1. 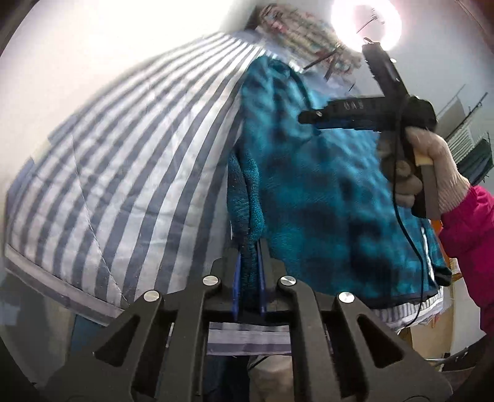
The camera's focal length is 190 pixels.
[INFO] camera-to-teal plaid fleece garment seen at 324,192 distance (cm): 20.5
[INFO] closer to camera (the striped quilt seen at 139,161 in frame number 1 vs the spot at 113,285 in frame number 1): spot at 113,285 in frame number 1
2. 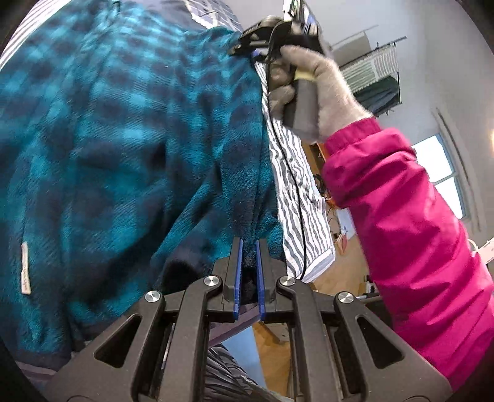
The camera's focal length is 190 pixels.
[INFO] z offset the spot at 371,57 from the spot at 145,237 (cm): 119.3
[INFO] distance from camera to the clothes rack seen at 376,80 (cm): 164.6
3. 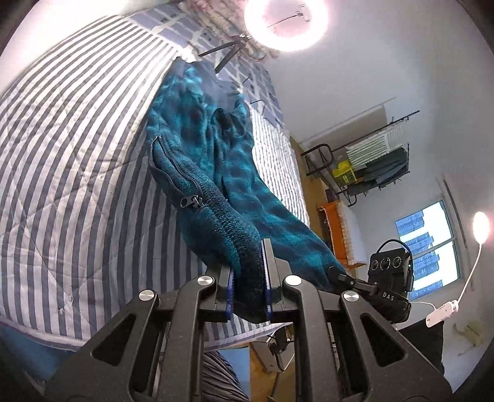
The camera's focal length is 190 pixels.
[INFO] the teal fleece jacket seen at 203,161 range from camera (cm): 31.7
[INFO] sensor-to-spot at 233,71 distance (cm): 74.6
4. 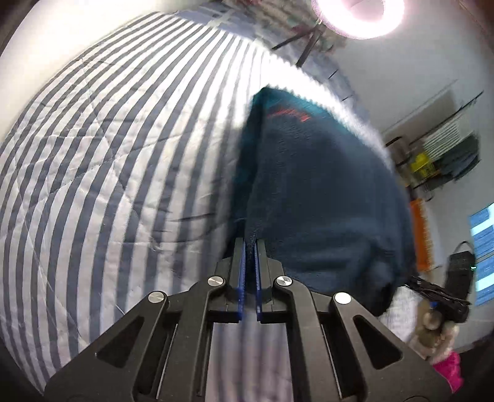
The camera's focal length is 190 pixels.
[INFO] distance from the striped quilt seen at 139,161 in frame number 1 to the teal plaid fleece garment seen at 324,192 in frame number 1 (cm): 20.2
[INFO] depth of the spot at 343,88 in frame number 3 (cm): 170.7
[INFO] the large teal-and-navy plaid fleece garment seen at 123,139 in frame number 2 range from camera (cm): 12.1
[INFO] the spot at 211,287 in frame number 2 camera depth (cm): 7.1
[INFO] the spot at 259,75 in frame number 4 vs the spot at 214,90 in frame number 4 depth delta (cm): 8.6
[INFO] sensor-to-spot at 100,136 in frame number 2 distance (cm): 10.6
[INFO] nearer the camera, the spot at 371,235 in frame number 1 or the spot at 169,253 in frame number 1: spot at 169,253 in frame number 1
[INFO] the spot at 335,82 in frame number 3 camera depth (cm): 164.1
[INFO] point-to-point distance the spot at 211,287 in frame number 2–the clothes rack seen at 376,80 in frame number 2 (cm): 275.2
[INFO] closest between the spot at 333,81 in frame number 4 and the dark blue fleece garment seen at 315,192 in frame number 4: dark blue fleece garment seen at 315,192 in frame number 4
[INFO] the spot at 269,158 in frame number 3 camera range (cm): 66.0
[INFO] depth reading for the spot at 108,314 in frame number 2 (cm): 8.0
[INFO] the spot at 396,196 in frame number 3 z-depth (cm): 268.7
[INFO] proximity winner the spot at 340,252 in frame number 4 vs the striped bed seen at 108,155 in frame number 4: striped bed seen at 108,155 in frame number 4
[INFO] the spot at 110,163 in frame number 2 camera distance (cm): 11.1
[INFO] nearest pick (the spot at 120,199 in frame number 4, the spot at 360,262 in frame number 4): spot at 120,199 in frame number 4
